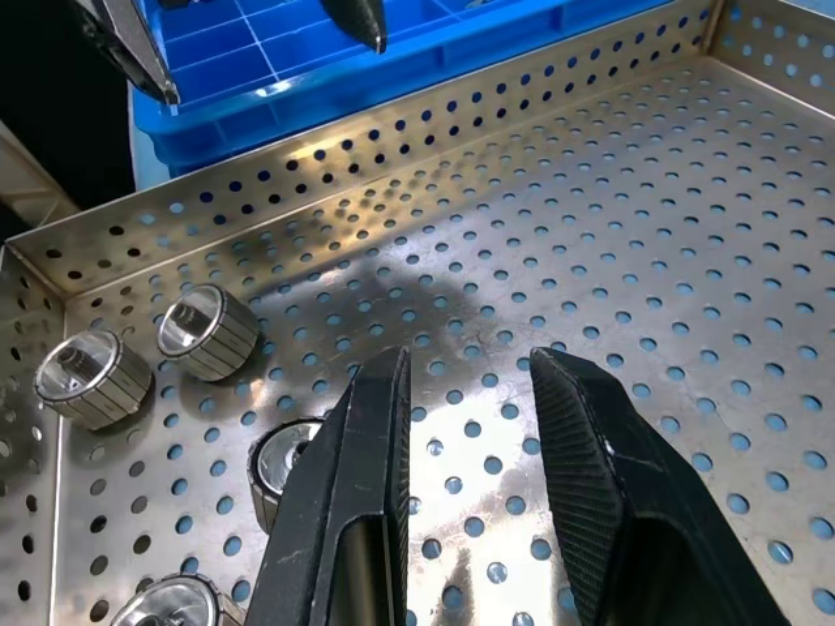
<question>Teleop here, how wide is the faceted silver roller at (206,333) so I can set the jaws? Answer in a sentence.</question>
<answer>I'd estimate 3.5 centimeters.</answer>
<question>distance between the faceted silver roller at (206,333) and the small shiny ribbed metal roller at (274,455)? Tell me briefly.</question>
<answer>Roughly 6.1 centimeters.</answer>
<question>The small shiny ribbed metal roller at (274,455) and the perforated steel tray at (609,196): which is further from the camera? Answer in a sentence.</question>
<answer>The perforated steel tray lies farther out.</answer>
